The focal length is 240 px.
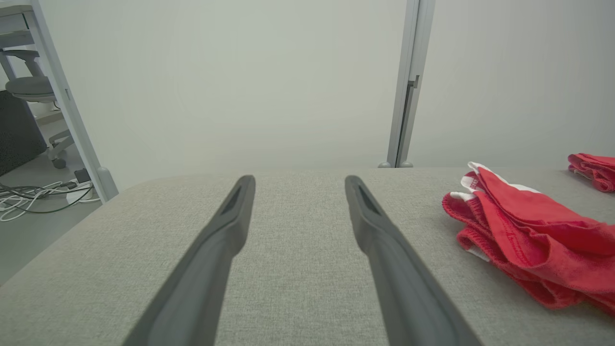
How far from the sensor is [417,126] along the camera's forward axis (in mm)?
729

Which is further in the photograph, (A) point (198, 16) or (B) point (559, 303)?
(A) point (198, 16)

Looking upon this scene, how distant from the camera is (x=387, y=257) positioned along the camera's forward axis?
0.067 m

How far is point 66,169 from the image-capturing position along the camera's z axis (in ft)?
4.722

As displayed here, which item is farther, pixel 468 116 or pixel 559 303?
pixel 468 116

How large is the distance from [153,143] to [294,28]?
0.593m

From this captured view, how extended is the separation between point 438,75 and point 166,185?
0.737 m

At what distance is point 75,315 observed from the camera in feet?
0.692

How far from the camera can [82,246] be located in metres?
0.305

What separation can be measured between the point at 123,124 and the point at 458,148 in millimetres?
1099

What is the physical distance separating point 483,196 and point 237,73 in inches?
25.63

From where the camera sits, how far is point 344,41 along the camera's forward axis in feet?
2.052

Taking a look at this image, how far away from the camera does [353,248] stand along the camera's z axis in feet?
0.882

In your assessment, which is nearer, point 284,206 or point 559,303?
point 559,303

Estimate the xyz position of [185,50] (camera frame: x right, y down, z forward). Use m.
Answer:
(-0.338, -0.327, 0.653)

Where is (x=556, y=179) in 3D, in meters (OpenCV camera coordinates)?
(0.435, 0.022, 0.390)

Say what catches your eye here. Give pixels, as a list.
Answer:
- grey office chair (29,86)

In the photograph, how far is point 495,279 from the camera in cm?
22.3
